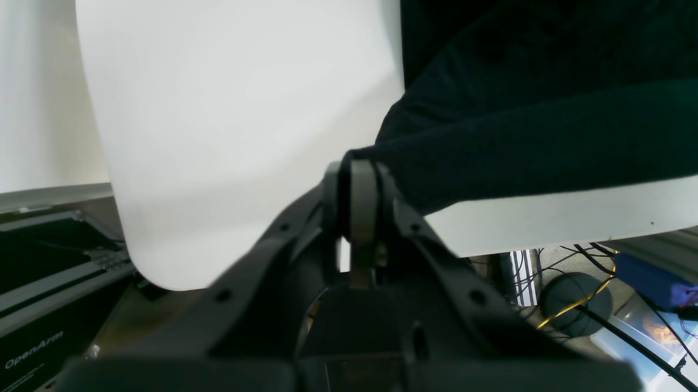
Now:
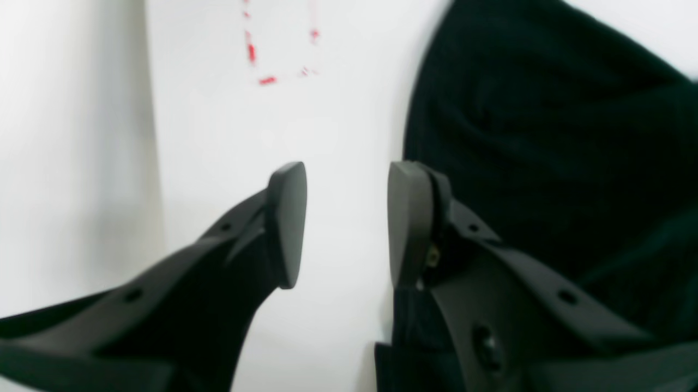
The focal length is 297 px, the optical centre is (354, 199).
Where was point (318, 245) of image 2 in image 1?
[294, 68]
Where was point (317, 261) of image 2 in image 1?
[294, 86]
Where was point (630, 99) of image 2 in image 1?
out of view
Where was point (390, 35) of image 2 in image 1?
out of view
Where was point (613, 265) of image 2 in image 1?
[581, 50]
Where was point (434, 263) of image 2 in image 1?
on the gripper
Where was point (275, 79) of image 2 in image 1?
out of view
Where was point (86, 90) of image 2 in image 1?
out of view
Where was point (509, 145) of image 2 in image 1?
out of view
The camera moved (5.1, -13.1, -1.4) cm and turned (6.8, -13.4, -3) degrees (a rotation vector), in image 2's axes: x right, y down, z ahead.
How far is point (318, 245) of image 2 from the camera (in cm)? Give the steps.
Match in image 1: (294, 68)
Lens distortion: small
Corrected for the turn = (294, 68) rotated by (-6.8, 13.4, 3) degrees = (371, 109)
Parallax in y = 109 - 245 = -136 px
Pixels from centre = 109 - 199 = -90 px
Depth = (focal length × move down - pixels from centre × move ahead) / parallax = (297 × (-13.1) - (-90) × (-1.4)) / (-136) = (-3890.7 - 126) / (-136) = -4016.7 / (-136) = 29.5 cm
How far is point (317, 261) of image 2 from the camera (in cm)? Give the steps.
Match in image 1: (294, 86)
Lens distortion: small
Corrected for the turn = (294, 86) rotated by (-6.8, 13.4, 3) degrees = (370, 125)
Parallax in y = 125 - 261 = -136 px
Pixels from centre = 125 - 199 = -74 px
Depth = (focal length × move down - pixels from centre × move ahead) / parallax = (297 × (-13.1) - (-74) × (-1.4)) / (-136) = (-3890.7 - 103.6) / (-136) = -3994.3 / (-136) = 29.4 cm
